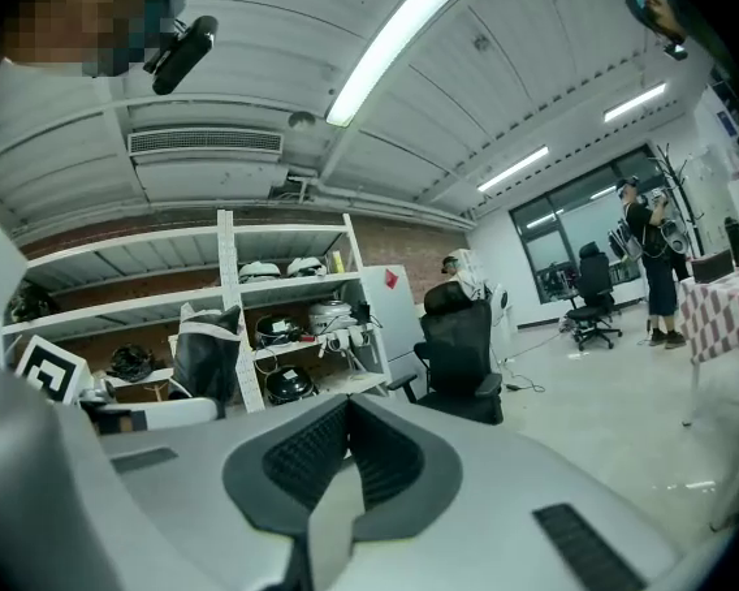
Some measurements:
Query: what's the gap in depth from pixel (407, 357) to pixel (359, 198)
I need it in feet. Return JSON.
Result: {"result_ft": 2.2}
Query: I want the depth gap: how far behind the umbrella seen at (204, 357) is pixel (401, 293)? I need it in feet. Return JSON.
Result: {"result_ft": 5.6}
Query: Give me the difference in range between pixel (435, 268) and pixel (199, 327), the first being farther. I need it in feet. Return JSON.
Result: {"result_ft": 10.5}
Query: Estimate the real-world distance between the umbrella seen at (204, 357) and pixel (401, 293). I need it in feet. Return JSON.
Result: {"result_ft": 5.8}
